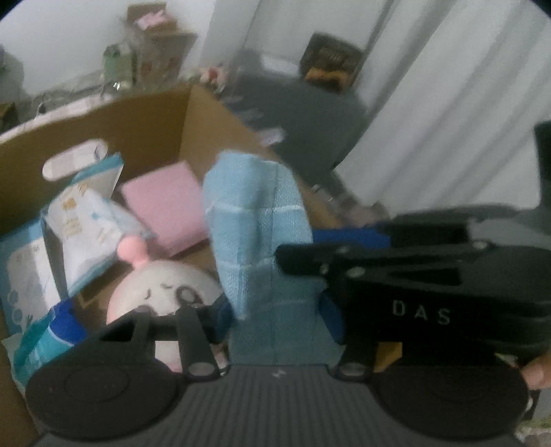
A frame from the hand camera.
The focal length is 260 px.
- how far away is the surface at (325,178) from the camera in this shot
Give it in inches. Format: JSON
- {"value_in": 19.1}
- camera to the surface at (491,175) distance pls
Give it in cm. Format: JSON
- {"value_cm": 75.5}
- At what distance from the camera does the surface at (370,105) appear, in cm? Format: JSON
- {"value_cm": 100.9}
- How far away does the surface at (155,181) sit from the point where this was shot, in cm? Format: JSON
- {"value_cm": 23.0}
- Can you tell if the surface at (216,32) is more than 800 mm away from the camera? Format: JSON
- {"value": true}
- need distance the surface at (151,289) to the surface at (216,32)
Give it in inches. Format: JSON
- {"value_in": 58.7}
